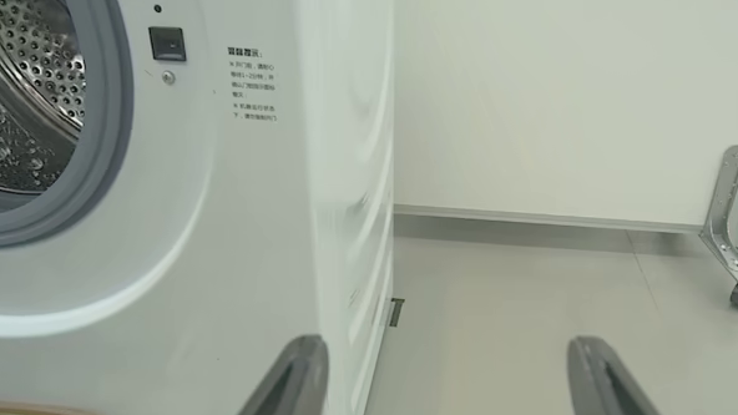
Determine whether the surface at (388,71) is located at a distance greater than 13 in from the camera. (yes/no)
Yes.
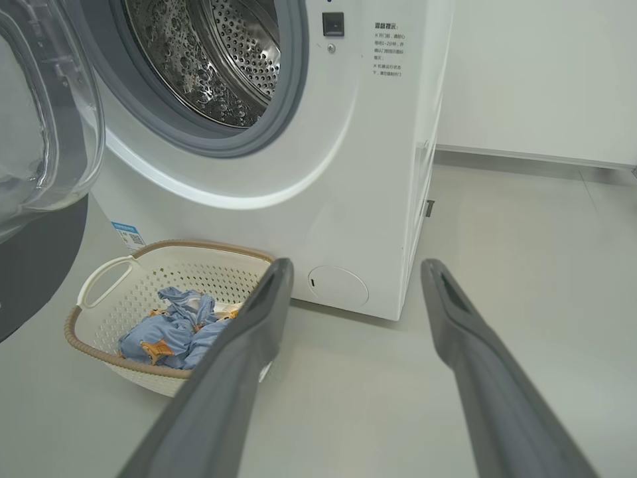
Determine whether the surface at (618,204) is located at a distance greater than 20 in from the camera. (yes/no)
Yes.
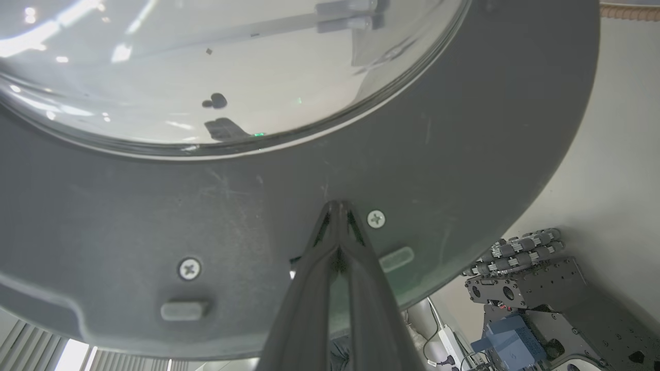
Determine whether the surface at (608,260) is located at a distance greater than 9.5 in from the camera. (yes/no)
Yes.
